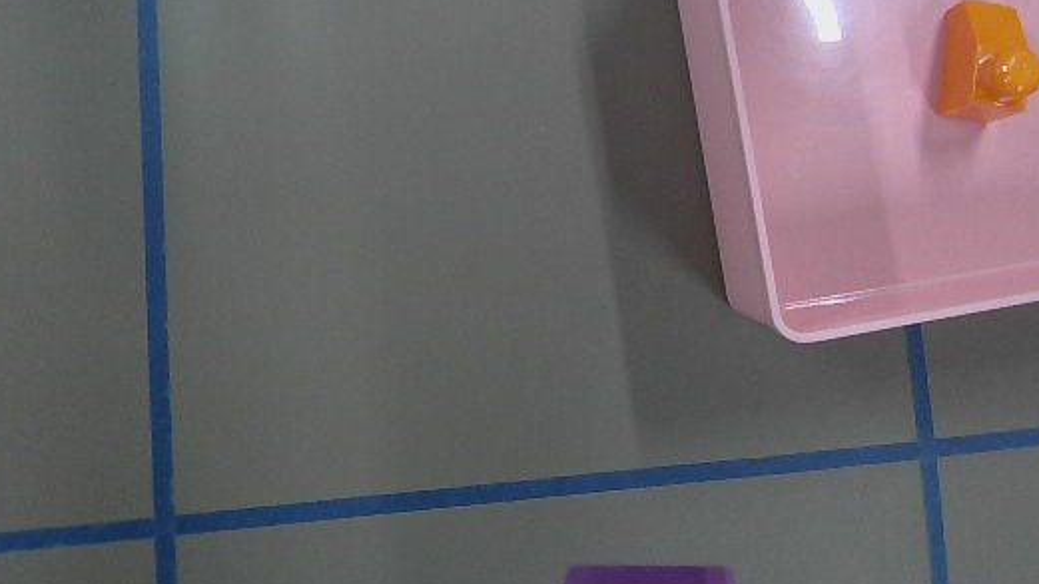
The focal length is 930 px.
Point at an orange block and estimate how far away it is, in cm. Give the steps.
Location: (992, 72)
Endpoints: (987, 123), (997, 5)
Size in the image = √((997 − 987)² + (123 − 5)²) = 118 px
True size ≈ 6.5 cm
Depth = focal length × true size ÷ size in the image = 930 × 6.5 ÷ 118 = 51.2 cm
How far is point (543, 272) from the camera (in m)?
0.496
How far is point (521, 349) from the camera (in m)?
0.491
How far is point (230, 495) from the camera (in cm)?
46.8
